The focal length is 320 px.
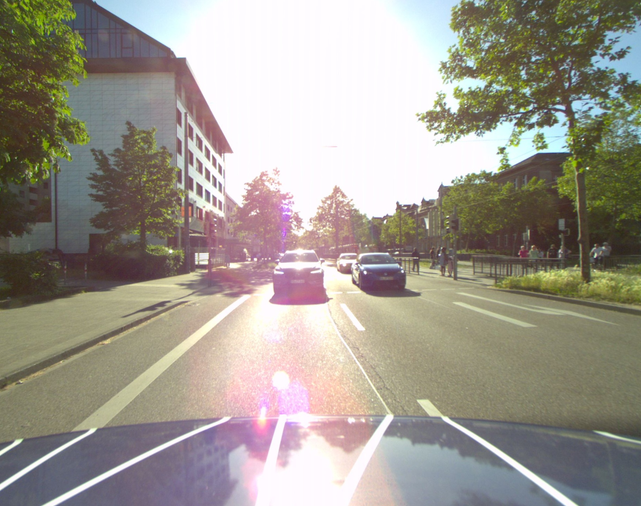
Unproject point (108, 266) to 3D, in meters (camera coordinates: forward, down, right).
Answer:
(17.51, 0.82, -12.80)

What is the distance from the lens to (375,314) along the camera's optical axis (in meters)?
8.39

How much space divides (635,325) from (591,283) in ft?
11.1

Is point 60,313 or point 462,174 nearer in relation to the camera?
point 60,313

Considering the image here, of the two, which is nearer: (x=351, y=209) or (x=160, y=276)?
(x=160, y=276)

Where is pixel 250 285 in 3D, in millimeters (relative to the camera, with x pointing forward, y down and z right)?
(16163, 1715, -3758)

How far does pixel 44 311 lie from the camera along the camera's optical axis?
782 centimetres

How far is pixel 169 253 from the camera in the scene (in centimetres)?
1956

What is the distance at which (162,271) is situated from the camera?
18.5 metres

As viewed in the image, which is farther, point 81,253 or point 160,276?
point 81,253

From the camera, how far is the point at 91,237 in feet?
96.0

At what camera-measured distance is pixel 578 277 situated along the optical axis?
11129mm

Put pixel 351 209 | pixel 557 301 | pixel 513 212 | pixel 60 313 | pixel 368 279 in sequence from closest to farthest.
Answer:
pixel 60 313
pixel 557 301
pixel 368 279
pixel 513 212
pixel 351 209

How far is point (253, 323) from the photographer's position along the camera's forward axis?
7.36 m

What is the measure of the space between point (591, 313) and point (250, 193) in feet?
98.8

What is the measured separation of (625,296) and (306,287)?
28.3 ft

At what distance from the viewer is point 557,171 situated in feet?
188

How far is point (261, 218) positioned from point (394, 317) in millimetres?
28123

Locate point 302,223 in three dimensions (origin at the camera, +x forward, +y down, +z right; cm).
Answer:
(3606, -333, -236)

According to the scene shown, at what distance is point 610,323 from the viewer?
730 cm

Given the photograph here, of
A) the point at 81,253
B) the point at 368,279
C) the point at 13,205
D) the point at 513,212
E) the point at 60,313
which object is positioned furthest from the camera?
the point at 513,212

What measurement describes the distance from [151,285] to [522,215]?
48.5m

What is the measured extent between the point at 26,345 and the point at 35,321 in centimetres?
224
